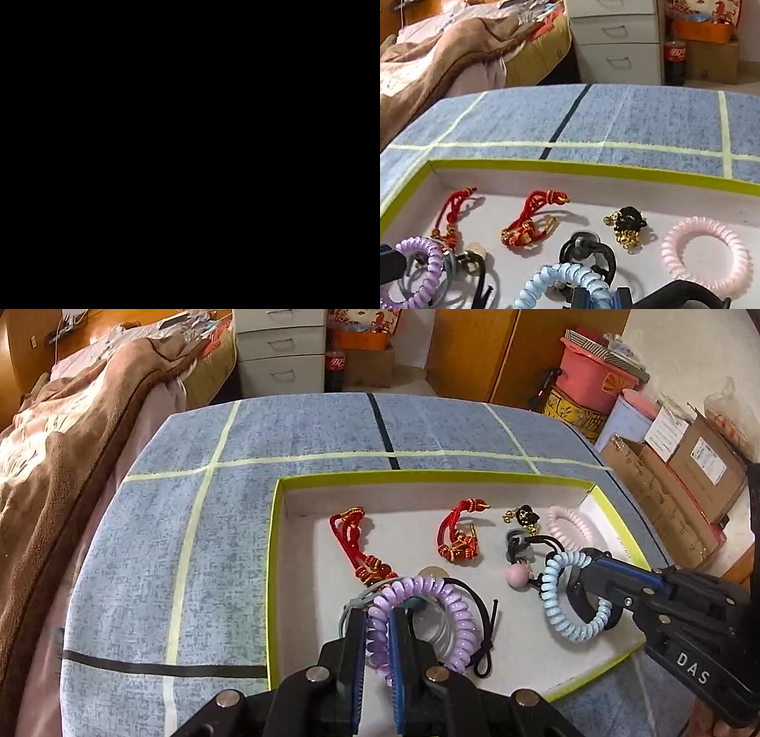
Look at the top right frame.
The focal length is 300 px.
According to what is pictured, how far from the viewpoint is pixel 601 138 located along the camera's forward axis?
27.0 cm

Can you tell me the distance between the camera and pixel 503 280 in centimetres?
17.1

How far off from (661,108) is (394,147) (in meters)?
0.335

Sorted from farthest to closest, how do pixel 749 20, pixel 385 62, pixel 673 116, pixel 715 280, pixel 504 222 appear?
pixel 385 62 → pixel 749 20 → pixel 673 116 → pixel 504 222 → pixel 715 280

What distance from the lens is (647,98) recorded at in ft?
1.016

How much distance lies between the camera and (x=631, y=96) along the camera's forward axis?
32.1 centimetres

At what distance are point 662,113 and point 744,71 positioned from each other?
5.061 ft

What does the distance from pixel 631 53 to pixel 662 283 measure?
125.2 cm

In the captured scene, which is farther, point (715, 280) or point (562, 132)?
point (562, 132)

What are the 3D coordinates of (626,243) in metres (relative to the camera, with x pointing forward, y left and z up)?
(0.170, -0.033, -0.052)

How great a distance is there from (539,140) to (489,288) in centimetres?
16.1

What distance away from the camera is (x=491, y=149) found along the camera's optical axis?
0.975 feet

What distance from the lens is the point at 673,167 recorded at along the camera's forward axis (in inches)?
8.80

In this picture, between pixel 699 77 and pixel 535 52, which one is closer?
pixel 535 52

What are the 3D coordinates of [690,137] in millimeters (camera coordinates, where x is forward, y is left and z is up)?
(248, -103, 18)

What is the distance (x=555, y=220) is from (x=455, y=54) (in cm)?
74.2

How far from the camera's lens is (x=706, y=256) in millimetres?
155

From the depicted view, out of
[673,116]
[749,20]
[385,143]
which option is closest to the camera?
[673,116]

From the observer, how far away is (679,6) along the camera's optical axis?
1299 mm

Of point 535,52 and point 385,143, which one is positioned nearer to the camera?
point 385,143

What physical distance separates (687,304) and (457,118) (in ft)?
1.136

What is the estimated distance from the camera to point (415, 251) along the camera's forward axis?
0.607 ft

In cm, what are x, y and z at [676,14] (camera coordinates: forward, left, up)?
(130.7, -48.6, 70.7)
